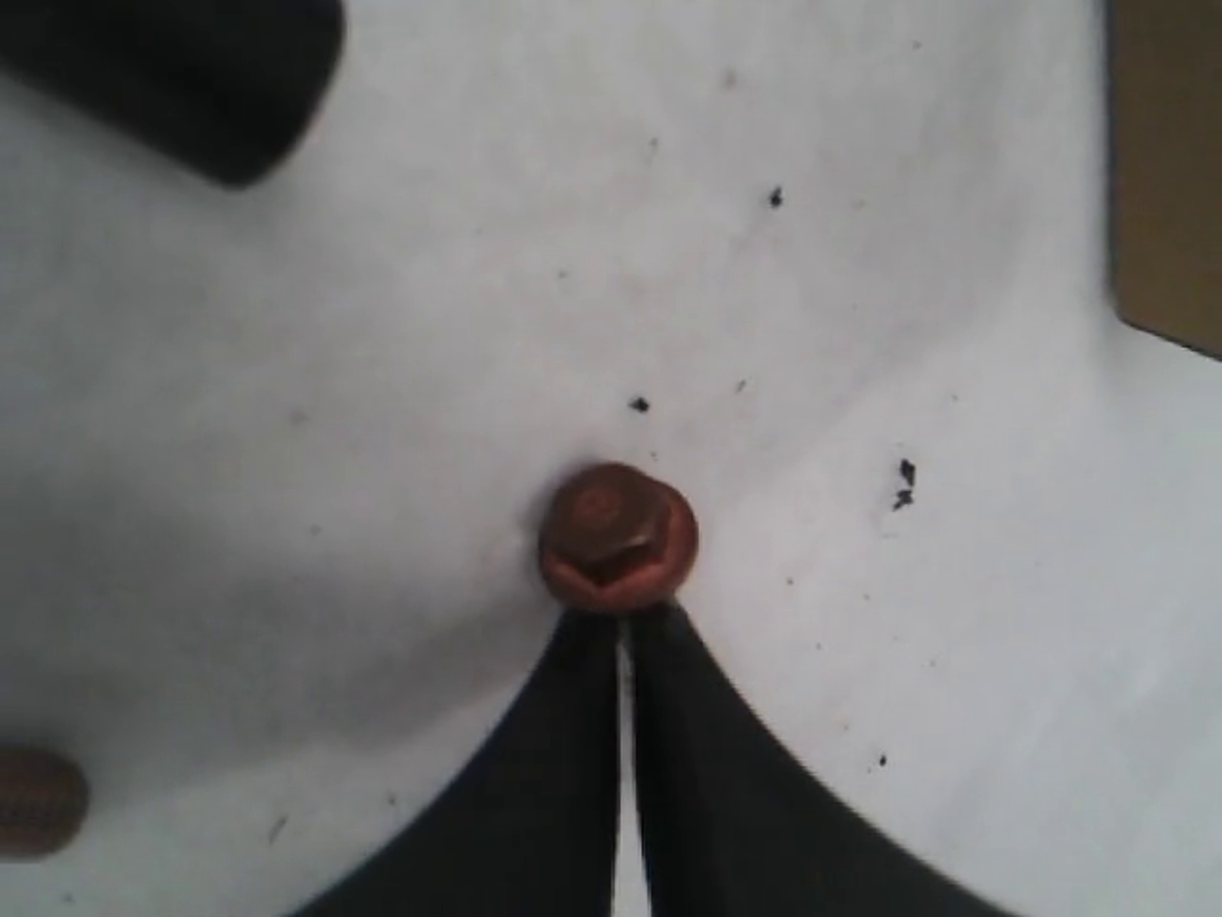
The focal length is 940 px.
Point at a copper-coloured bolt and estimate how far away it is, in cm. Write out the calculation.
Location: (621, 535)
Edges: (546, 519), (691, 567)
Span in pixels = √((691 - 546)² + (567 - 519)²) = 153 px
Actual span ≈ 1.9 cm
Distance = focal length · actual span / span in pixels = 940 · 1.9 / 153 = 11.7 cm
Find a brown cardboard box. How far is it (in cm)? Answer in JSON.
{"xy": [1165, 39], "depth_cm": 13.7}
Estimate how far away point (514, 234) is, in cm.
9.9
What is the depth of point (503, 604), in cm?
12.2
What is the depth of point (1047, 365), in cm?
17.9
